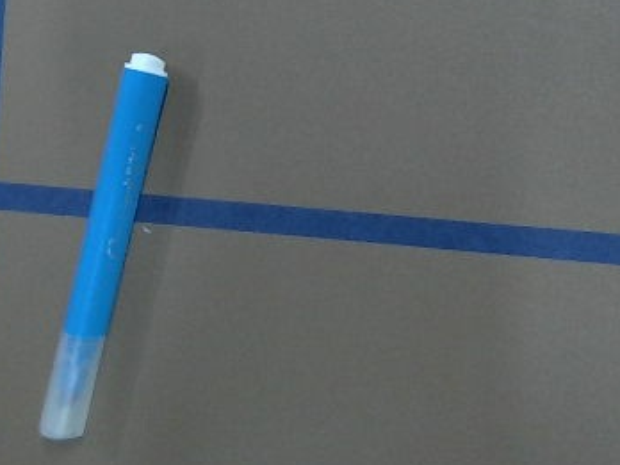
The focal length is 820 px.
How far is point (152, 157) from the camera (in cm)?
29.0
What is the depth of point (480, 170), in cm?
27.4
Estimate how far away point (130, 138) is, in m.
0.279
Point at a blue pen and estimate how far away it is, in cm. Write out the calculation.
Pixel: (106, 241)
Edge pixels: (59, 440), (151, 54)
Apparent size = sqrt((151 - 59)^2 + (440 - 54)^2) = 397 px
Actual size ≈ 13.5 cm
Depth = focal length * actual size / apparent size = 820 * 13.5 / 397 = 27.9 cm
